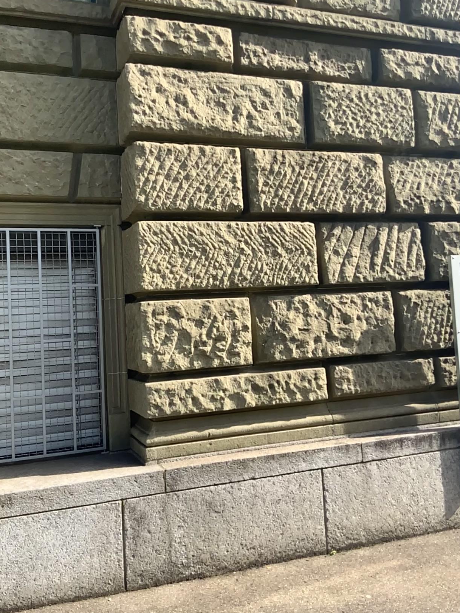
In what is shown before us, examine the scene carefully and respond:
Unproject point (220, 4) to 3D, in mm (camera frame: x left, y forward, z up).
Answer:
(67, 4019, 2051)

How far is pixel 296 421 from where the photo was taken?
4.07 metres

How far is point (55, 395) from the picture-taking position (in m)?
4.11

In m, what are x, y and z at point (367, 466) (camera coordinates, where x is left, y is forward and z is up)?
(-0.92, 4.10, -1.07)

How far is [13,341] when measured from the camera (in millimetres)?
4020

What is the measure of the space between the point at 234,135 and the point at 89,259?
1322 mm

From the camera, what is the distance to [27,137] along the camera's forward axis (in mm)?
3850

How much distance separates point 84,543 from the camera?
3.39 metres

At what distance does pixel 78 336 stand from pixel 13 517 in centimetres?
132

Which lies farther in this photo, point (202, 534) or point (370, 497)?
point (370, 497)

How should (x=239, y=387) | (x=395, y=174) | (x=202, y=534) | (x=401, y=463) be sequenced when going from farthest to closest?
(x=395, y=174)
(x=401, y=463)
(x=239, y=387)
(x=202, y=534)

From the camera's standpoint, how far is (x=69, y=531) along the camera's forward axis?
3364 mm

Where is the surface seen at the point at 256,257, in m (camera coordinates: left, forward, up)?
(-0.18, 4.02, 0.33)

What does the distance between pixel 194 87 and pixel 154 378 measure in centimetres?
193

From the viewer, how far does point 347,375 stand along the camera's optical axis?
4.23m

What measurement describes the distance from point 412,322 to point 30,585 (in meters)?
3.03

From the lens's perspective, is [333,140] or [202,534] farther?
[333,140]

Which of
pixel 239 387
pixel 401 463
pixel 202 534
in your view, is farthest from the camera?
pixel 401 463

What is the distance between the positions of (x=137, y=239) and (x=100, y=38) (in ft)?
4.94

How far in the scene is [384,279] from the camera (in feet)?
14.4

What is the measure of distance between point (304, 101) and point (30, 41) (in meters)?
1.91

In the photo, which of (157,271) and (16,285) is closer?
(157,271)

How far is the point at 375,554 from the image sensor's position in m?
3.90
